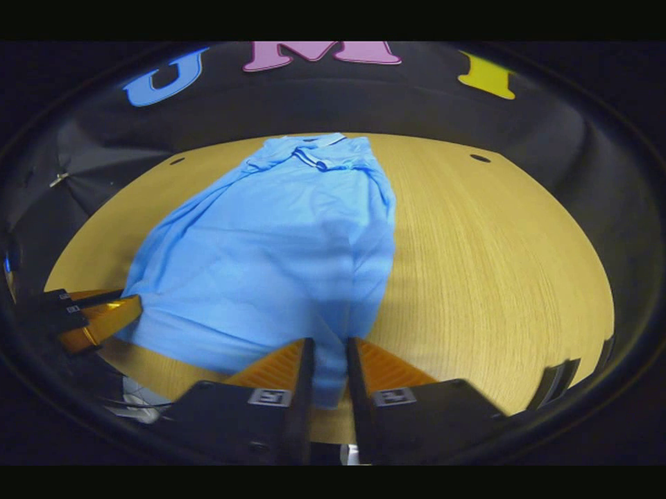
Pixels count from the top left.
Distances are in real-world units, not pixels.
how far away is the spot at pixel (235, 123) from the spot at pixel (259, 233)
Answer: 23.4 in
how far away is the spot at pixel (323, 236) from the spot at pixel (466, 307)
Answer: 6.7 in
how far away is the spot at pixel (356, 230) from the spot at pixel (427, 276)
Answer: 3.8 in
